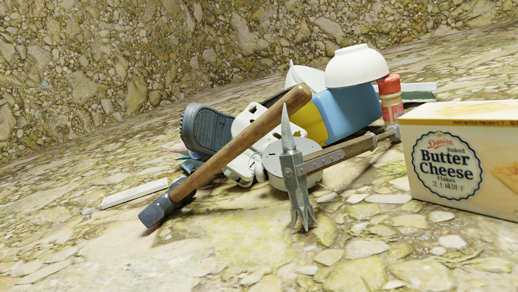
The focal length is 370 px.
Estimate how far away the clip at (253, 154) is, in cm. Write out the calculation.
Edge pixels: (298, 125), (241, 186)
Actual size across the view: about 14.9 cm
Apparent size = sqrt((298 - 241)^2 + (186 - 125)^2) = 83 px
Distance from the camera = focal length * actual size / apparent size = 370 * 14.9 / 83 = 66.4 cm
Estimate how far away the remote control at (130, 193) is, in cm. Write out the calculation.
Edge pixels: (100, 204), (168, 181)
Actual size across the view: about 14.8 cm
Apparent size = sqrt((168 - 100)^2 + (204 - 181)^2) = 72 px
Distance from the camera = focal length * actual size / apparent size = 370 * 14.8 / 72 = 76.1 cm
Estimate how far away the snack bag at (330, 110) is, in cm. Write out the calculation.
Edge pixels: (290, 121), (371, 82)
Actual size across the view: about 19.2 cm
Apparent size = sqrt((371 - 290)^2 + (121 - 82)^2) = 90 px
Distance from the camera = focal length * actual size / apparent size = 370 * 19.2 / 90 = 78.9 cm
